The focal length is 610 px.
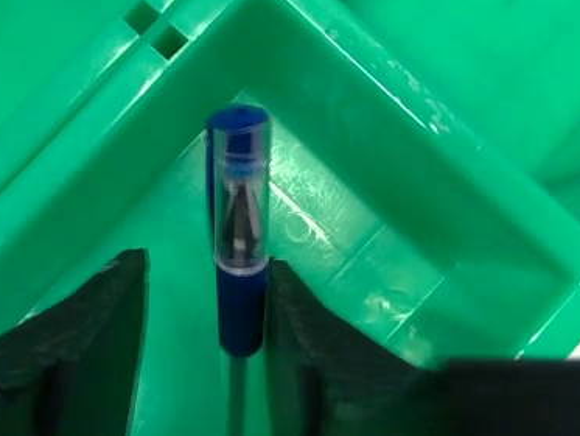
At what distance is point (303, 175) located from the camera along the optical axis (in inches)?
8.60

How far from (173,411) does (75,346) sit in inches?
5.18

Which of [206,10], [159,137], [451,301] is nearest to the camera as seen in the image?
[206,10]

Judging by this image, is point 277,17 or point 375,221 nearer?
point 277,17

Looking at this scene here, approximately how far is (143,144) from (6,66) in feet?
0.289

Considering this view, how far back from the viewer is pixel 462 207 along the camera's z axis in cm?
16.3

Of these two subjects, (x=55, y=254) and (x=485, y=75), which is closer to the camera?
(x=55, y=254)

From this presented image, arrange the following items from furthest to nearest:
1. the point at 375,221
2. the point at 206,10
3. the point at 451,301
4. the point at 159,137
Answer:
1. the point at 375,221
2. the point at 451,301
3. the point at 159,137
4. the point at 206,10

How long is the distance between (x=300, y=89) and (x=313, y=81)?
0.012m

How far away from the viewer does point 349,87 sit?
154mm

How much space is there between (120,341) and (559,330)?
3.80 inches

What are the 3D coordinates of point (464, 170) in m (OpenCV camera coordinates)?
(0.040, -0.011, 0.147)

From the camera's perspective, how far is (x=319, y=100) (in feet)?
0.578

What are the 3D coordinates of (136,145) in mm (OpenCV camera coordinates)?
(-42, -19, 161)

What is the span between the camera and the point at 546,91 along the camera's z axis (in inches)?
9.27

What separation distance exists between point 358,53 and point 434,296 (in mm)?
101

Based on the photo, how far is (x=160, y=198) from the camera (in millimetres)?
213

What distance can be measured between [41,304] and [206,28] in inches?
4.67

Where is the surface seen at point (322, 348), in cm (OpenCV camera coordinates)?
(0.4, 1.9, 8.9)

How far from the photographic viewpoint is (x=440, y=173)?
0.155 metres

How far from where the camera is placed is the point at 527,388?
1.38 inches

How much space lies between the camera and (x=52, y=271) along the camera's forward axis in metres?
0.189
